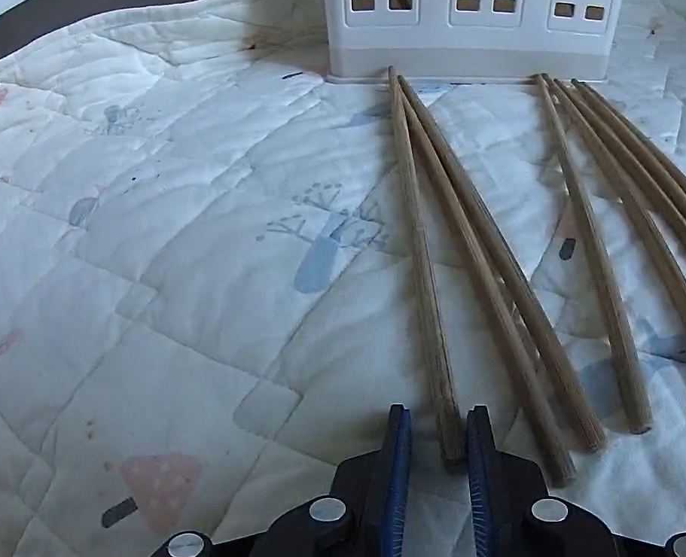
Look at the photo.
deeper object, the point at (120, 58) vs the point at (480, 122) = point at (120, 58)
deeper object, the point at (137, 127) vs the point at (245, 361) = point at (137, 127)
deeper object, the point at (369, 329) vs the point at (288, 455) = point at (369, 329)
lens-to-point at (606, 300) distance (cm) = 13.9
Euclidean distance the point at (120, 58) to the point at (288, 455) (cm) = 32.5
